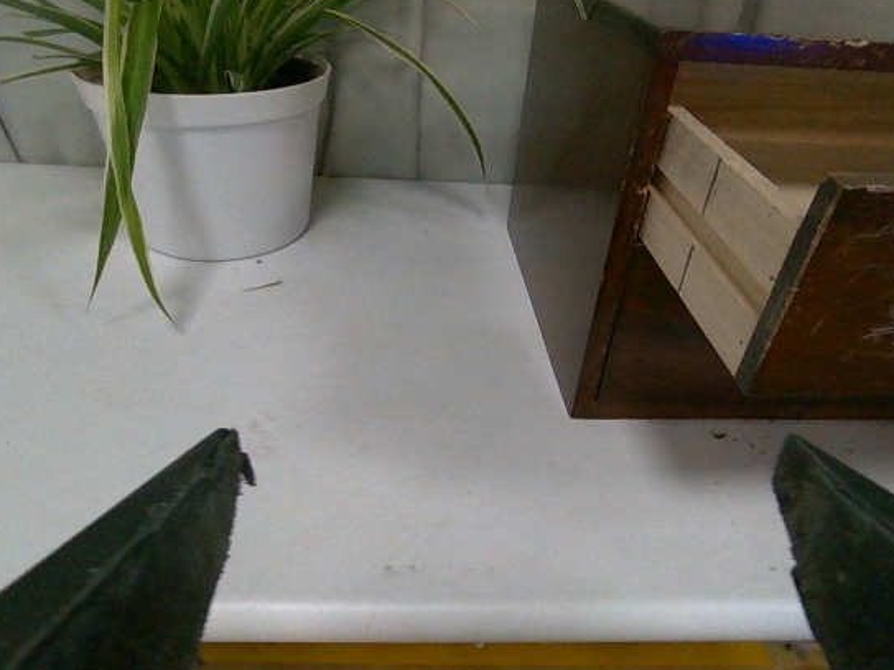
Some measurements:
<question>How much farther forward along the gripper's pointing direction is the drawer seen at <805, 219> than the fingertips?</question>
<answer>4.3 inches.</answer>
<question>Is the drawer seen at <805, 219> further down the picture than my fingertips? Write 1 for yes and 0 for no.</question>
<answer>0.</answer>
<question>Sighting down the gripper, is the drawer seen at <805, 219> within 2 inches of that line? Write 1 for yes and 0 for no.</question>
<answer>0</answer>
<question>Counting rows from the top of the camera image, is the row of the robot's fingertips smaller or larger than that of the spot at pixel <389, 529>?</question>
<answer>Smaller.</answer>
